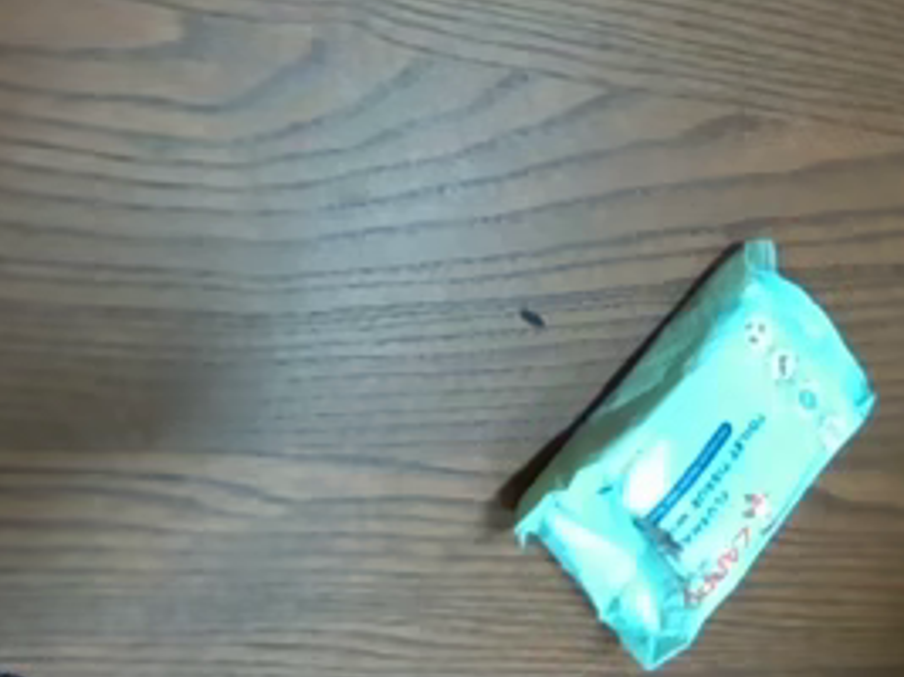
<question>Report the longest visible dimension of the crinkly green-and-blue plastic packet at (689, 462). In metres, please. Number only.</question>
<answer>0.121</answer>
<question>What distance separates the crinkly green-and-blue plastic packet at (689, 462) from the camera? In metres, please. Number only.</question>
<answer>0.341</answer>
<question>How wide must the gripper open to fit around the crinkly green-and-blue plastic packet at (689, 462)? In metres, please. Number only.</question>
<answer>0.068</answer>
